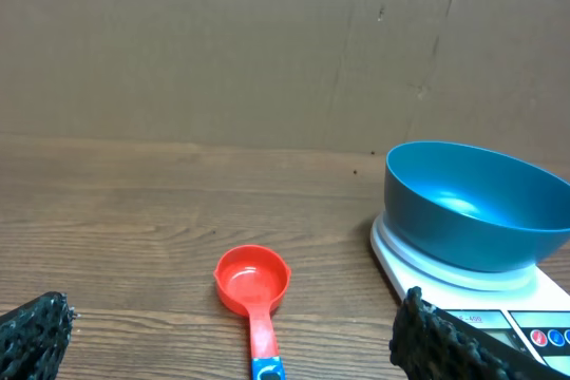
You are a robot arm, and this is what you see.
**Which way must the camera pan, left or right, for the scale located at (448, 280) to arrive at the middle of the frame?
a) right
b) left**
a

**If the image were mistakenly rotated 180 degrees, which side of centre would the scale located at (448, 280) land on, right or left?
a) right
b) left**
b

